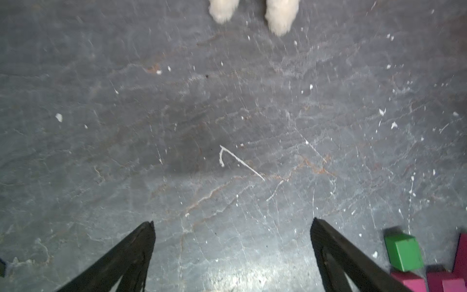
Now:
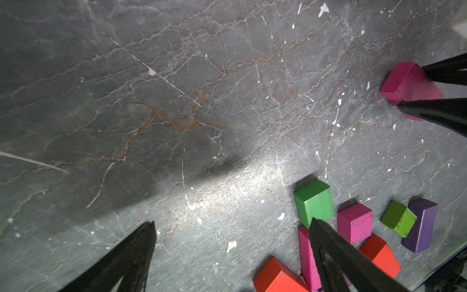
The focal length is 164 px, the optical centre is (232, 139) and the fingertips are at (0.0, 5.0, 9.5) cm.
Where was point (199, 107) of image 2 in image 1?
[326, 162]
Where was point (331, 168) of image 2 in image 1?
[414, 227]
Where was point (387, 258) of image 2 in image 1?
out of view
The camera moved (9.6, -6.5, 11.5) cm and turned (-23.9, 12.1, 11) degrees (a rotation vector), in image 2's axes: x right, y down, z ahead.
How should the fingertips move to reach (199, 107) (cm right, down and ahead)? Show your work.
Match in image 1: (326, 162)
Lens distortion: small
With the camera's turn undone = (326, 162) rotated by (23.9, -12.1, -11) degrees = (284, 79)
Parallax in x = 284 - 199 = 85 px
Pixels from centre = 284 - 232 = 52 px
Depth = (focal length * move right - pixels from centre * move ahead) / parallax = (164 * 9.6 - 52 * 11.5) / 85 = (1574.4 - 598) / 85 = 976.4 / 85 = 11.5 cm
Right of the camera = (x - centre x) * depth / focal length = (199 - 232) * 11.5 / 164 = -2.3 cm
Down from the camera = (y - centre y) * depth / focal length = (107 - 139) * 11.5 / 164 = -2.2 cm
From the fingertips = (right, down, depth) - fingertips = (-2.3, -2.2, 11.5) - (0.0, 5.0, 9.5) = (-2.3, -7.2, 2.0) cm
Would closing now pinch that exact spot? no
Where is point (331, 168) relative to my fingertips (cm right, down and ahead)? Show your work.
Match in image 1: (414, 227)
Lens distortion: small, but non-square pixels can throw off triangulation
Estimated depth ≈ 16.3 cm
Right of the camera ≈ 9.9 cm
Down from the camera ≈ 2.7 cm
From the fingertips = (right, down, depth) - fingertips = (9.9, 2.7, 16.3) - (0.0, 5.0, 9.5) = (9.9, -2.3, 6.8) cm
Would closing now pinch that exact spot? no
